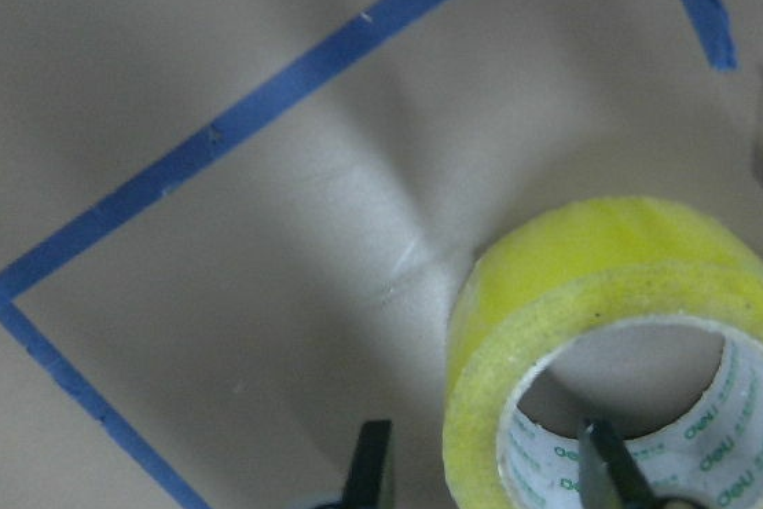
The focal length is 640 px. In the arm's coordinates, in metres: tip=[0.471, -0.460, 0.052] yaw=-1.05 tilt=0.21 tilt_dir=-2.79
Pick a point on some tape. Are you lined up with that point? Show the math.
Tape: at (605, 270)
Going straight down, the gripper lands at: (485, 437)
Gap right in the image ≈ 0.028 m
Gap up in the image ≈ 0.047 m
Image right, in the arm's axes = (cos(yaw), sin(yaw)) = (cos(-1.05), sin(-1.05)) = (0.498, -0.867)
Image up, in the arm's axes = (-sin(yaw), cos(yaw)) = (0.867, 0.498)
Move = gap right · image right + gap up · image up = 0.028 · (0.498, -0.867) + 0.047 · (0.867, 0.498) = (0.055, -0.001) m
Goal = tip + move = (0.471, -0.460) + (0.055, -0.001) = (0.526, -0.461) m
Length of the move = √(0.055² + (-0.001)²) = 0.055 m
Lined up (within 0.02 m)? 0.055 ≥ 0.02, so no
